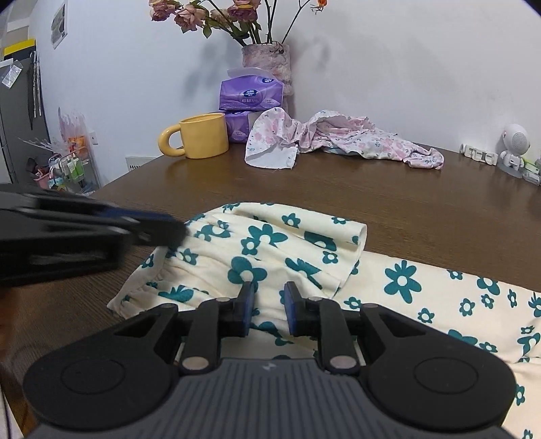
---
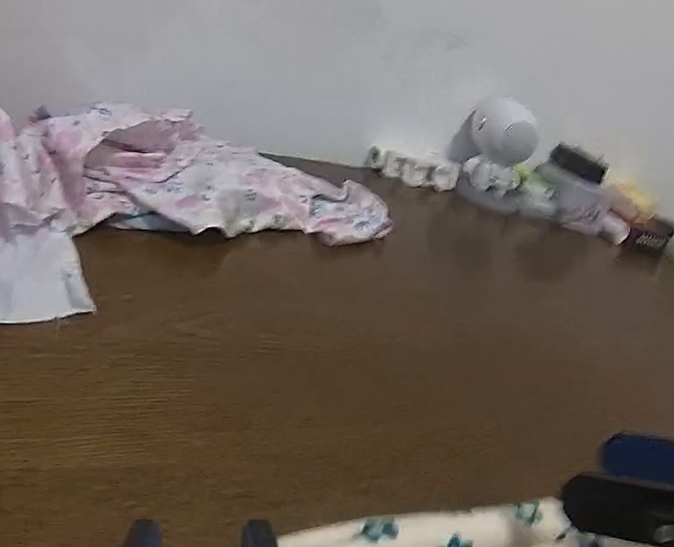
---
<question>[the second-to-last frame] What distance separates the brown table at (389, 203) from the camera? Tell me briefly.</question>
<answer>Roughly 0.291 metres.</answer>
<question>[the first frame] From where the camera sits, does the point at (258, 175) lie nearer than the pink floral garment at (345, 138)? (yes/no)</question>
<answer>yes</answer>
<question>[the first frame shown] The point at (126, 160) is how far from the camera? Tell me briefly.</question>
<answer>It's about 1.199 metres away.</answer>
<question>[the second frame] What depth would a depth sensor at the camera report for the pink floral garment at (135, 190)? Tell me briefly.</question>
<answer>Maybe 0.423 metres.</answer>
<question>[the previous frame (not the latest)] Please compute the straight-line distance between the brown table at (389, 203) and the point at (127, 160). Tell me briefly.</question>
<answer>About 1.337 metres, straight-line.</answer>
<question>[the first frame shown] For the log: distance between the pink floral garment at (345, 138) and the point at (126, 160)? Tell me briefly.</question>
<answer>roughly 1.221 metres</answer>
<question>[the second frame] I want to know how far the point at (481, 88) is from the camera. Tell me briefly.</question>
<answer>The point at (481, 88) sits about 0.793 metres away.</answer>
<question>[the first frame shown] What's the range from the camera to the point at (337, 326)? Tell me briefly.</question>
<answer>Looks like 0.076 metres.</answer>
